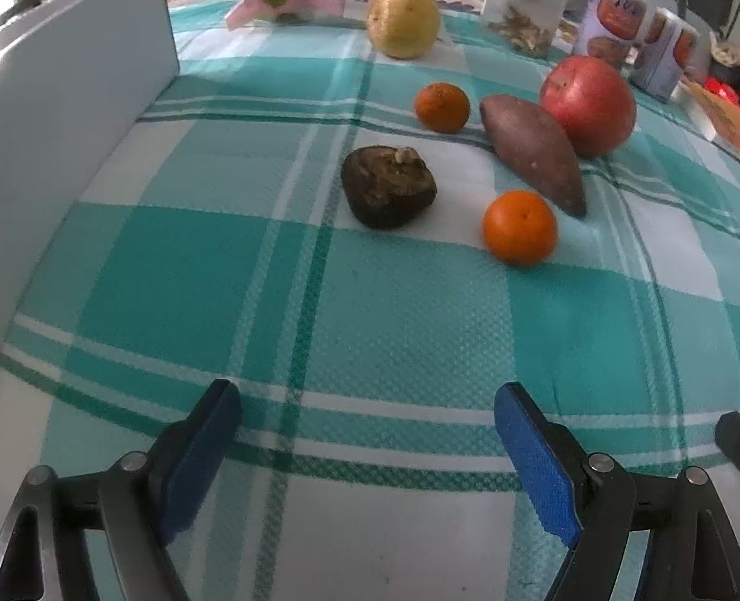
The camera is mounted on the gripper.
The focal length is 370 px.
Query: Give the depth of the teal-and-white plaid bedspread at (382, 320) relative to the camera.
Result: 0.137 meters
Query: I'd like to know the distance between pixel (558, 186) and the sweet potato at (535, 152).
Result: 0.021 meters
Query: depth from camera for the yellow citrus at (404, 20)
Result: 0.212 meters
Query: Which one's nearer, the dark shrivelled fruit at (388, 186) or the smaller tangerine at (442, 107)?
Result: the dark shrivelled fruit
